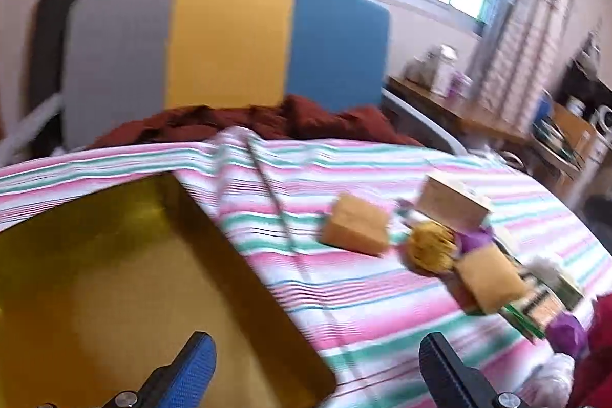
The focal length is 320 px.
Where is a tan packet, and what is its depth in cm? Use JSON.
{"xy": [357, 231], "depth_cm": 32.2}
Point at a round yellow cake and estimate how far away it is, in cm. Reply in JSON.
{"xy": [429, 247], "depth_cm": 31.9}
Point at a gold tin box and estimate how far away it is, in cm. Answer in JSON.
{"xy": [68, 300], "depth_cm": 21.7}
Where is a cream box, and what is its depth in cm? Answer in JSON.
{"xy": [452, 200], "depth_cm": 37.3}
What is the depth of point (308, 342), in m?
0.18
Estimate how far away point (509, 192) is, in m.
0.59
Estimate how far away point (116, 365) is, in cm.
19.1
